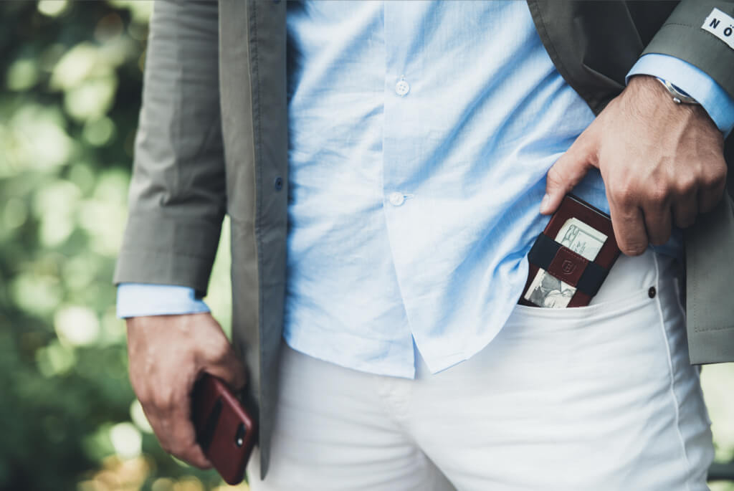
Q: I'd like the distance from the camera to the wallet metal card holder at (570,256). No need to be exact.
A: 0.79 metres, roughly.
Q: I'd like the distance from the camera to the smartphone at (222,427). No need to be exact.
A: 0.92 metres, roughly.
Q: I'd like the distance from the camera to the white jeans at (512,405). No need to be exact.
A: 0.80 metres, roughly.
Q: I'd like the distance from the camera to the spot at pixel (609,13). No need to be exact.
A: 0.76 metres, roughly.
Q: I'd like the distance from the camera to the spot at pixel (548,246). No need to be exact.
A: 0.80 metres, roughly.
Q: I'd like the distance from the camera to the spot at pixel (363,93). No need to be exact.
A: 0.84 metres, roughly.
